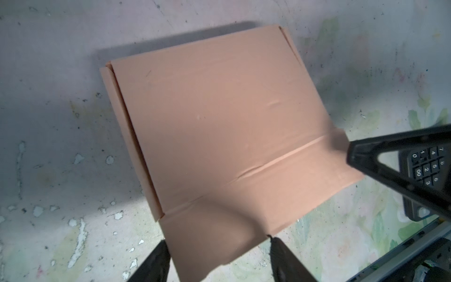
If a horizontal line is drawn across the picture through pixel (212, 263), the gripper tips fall above it.
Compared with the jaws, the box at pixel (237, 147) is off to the right.
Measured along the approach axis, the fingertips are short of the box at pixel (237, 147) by 4 cm.
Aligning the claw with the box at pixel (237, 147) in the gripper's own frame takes 1 cm right and 4 cm up.
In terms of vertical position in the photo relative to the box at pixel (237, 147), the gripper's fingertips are further down.
